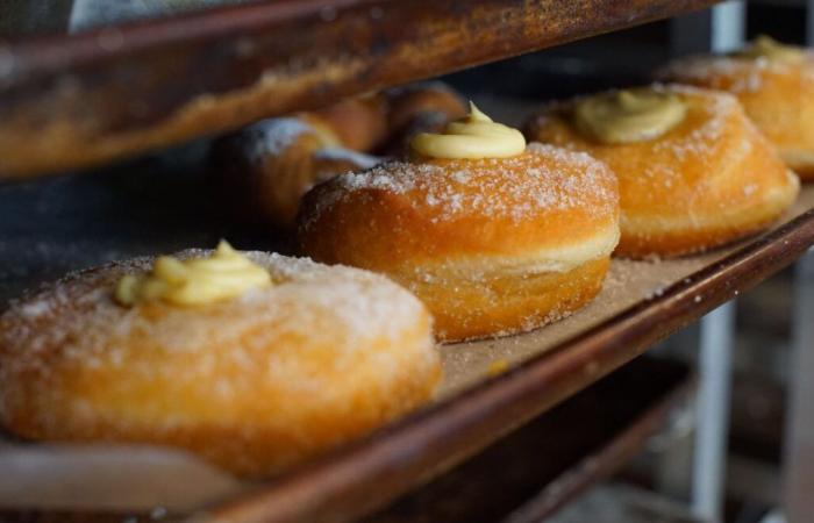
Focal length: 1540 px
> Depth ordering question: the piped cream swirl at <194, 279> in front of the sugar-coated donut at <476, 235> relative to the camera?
Yes.
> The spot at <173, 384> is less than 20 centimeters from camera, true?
No.
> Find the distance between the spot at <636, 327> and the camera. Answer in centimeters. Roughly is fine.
About 38 centimeters.
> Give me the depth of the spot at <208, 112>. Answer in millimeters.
Close to 308 millimeters.
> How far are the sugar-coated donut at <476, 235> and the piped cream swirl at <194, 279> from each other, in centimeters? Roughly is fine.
Approximately 9 centimeters.
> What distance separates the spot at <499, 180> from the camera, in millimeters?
Roughly 420 millimeters.
